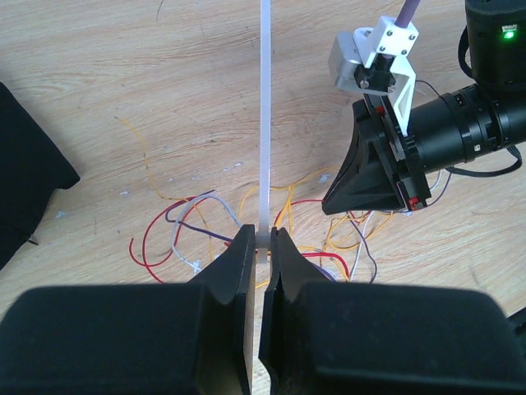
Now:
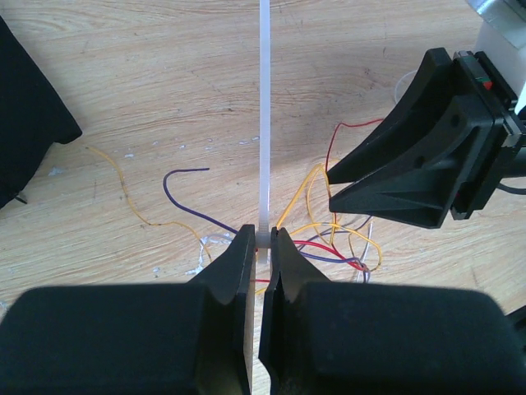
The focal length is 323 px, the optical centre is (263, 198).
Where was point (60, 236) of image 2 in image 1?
[67, 271]
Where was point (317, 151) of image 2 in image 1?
[298, 169]
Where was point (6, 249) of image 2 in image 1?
[22, 287]
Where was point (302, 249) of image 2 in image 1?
hidden
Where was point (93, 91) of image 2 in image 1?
[89, 140]
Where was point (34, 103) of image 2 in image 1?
[38, 157]
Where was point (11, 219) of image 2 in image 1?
[25, 259]
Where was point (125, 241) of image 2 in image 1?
[125, 270]
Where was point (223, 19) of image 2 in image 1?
[200, 60]
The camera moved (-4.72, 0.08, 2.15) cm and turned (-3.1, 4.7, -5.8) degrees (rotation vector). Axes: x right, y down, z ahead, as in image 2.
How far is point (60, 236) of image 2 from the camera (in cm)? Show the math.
In image 1: (67, 271)
Lens distortion: small
With the camera's turn undone = (67, 271) rotated by (3.1, -4.7, 5.8) degrees = (25, 234)
Parallax in x = 25 - 60 = -35 px
Pixels from centre = 25 - 263 = -238 px
Depth = (focal length × move right - pixels from centre × move ahead) / parallax = (323 × (-4.72) - (-238) × 2.15) / (-35) = (-1524.56 - (-511.7)) / (-35) = -1012.86 / (-35) = 28.9 cm
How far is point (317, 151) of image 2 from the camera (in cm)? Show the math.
In image 1: (298, 169)
Lens distortion: small
With the camera's turn undone = (298, 169) rotated by (3.1, -4.7, 5.8) degrees = (275, 154)
Parallax in x = 275 - 317 = -42 px
Pixels from centre = 275 - 263 = 12 px
Depth = (focal length × move right - pixels from centre × move ahead) / parallax = (323 × (-4.72) - 12 × 2.15) / (-42) = (-1524.56 - 25.8) / (-42) = -1550.36 / (-42) = 36.9 cm
